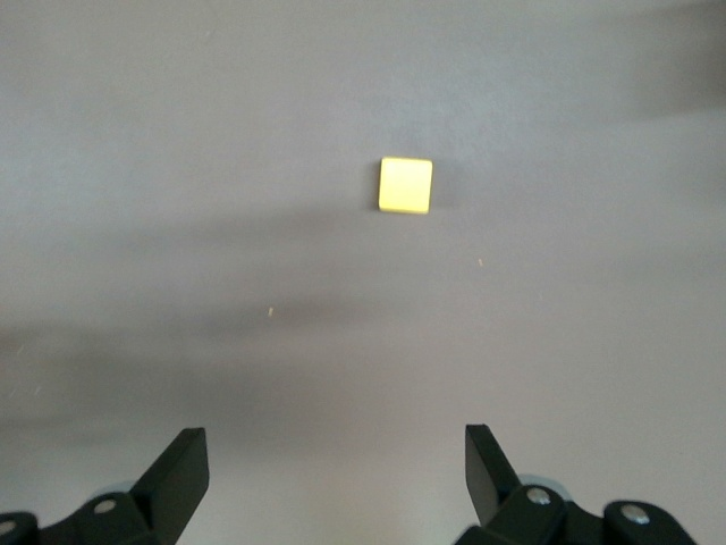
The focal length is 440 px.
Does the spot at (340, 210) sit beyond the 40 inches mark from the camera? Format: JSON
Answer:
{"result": false}
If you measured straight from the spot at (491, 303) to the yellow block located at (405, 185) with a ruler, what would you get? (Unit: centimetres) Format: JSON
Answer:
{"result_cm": 17}
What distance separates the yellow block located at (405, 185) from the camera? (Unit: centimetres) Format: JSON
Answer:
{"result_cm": 44}
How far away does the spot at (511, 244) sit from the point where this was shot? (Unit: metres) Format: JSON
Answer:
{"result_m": 0.49}
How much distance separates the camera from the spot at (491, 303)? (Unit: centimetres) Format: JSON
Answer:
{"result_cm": 50}
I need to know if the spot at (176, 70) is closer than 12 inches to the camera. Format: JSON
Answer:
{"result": false}
